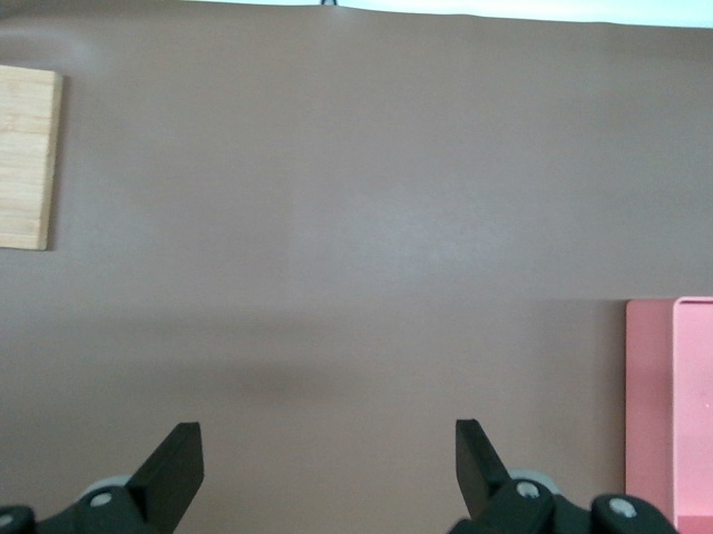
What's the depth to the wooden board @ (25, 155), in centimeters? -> 55.6 centimeters
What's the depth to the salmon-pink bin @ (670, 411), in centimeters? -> 50.3 centimeters
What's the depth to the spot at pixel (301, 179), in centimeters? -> 58.5 centimeters
